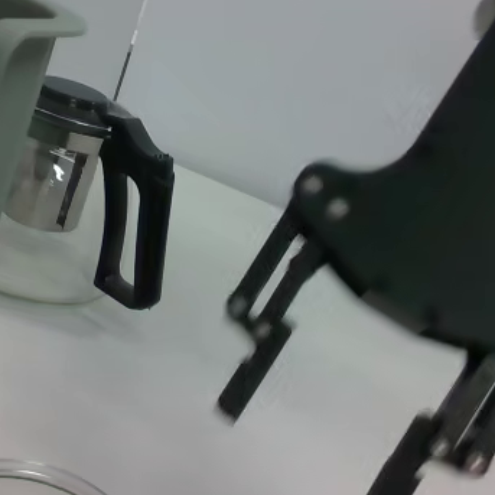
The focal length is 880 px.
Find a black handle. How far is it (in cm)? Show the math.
Location: (132, 155)
Endpoints: (132, 308), (138, 120)
Apparent size = sqrt((138 - 132)**2 + (308 - 120)**2) = 188 px
Actual size ~ 10.8 cm
Depth = focal length * actual size / apparent size = 880 * 10.8 / 188 = 50.6 cm
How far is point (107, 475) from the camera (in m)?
0.385
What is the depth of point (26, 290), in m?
0.514
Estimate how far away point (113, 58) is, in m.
0.905
